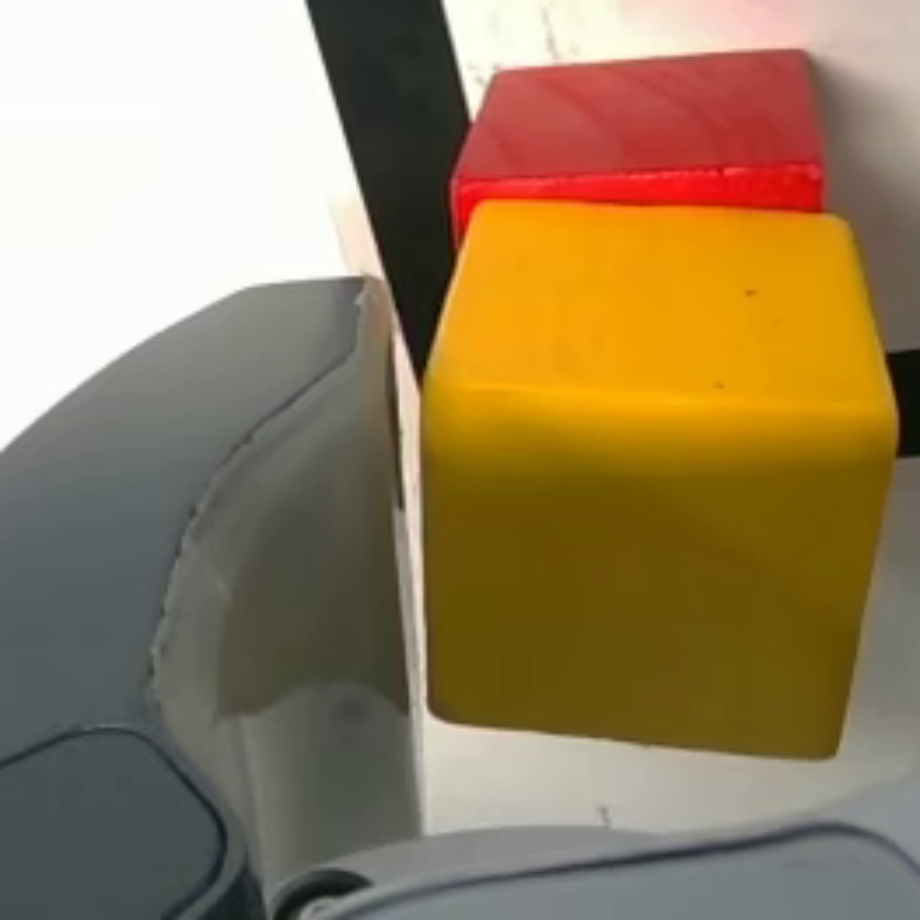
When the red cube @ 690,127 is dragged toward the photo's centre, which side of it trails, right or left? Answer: right
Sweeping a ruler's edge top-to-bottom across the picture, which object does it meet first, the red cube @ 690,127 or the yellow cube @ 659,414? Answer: the red cube
